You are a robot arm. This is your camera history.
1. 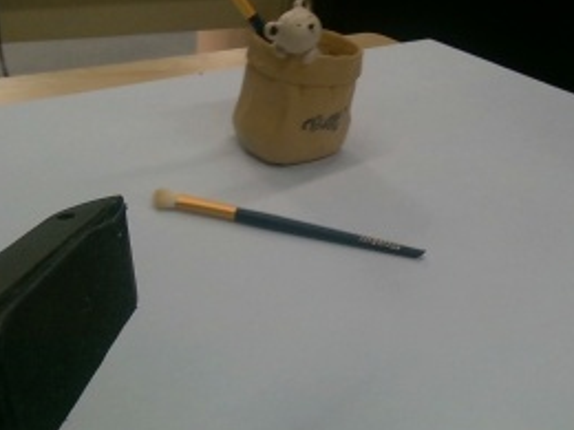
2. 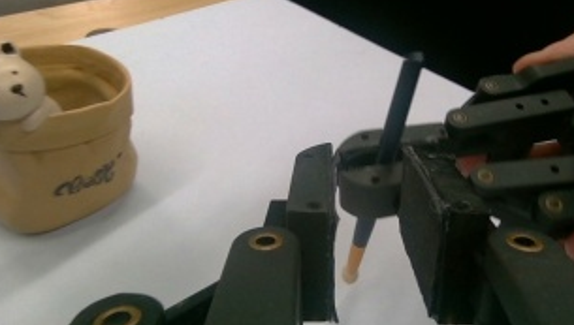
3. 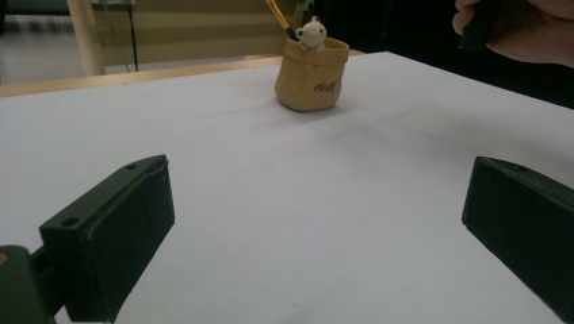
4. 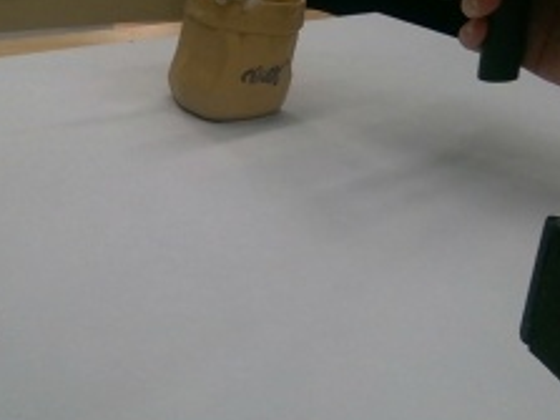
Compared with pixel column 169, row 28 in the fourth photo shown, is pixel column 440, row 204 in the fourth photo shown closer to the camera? Yes
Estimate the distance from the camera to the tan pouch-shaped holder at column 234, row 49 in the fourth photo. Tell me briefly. Close to 339 millimeters.
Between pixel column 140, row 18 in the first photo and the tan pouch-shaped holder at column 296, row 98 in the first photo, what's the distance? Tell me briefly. Looks like 1525 millimeters.
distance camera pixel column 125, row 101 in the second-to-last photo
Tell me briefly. About 327 millimeters.
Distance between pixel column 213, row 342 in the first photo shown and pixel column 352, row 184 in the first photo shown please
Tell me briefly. Best guess: 161 millimeters.
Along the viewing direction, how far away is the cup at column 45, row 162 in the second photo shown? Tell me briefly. 210 millimeters or so.
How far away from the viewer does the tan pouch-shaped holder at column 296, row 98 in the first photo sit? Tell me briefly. 304 millimeters from the camera.
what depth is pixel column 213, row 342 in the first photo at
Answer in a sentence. The camera is 207 millimeters from pixel column 213, row 342 in the first photo.
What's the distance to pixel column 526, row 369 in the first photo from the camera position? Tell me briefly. Close to 214 millimeters.
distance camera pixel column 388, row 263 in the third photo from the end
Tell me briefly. It's roughly 273 millimeters from the lens.
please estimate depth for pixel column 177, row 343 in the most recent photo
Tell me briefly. Around 194 millimeters.
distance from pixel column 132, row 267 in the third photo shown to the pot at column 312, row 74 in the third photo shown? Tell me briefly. Close to 302 millimeters.
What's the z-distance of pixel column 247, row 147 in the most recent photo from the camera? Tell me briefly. Approximately 341 millimeters.
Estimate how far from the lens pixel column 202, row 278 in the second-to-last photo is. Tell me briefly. Roughly 165 millimeters from the viewpoint.
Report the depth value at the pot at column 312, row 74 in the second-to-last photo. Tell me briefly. The depth is 337 millimeters.
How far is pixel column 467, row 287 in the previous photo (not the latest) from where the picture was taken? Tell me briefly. Maybe 183 millimeters.
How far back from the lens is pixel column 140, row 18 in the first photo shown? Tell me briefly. Maybe 1624 millimeters.
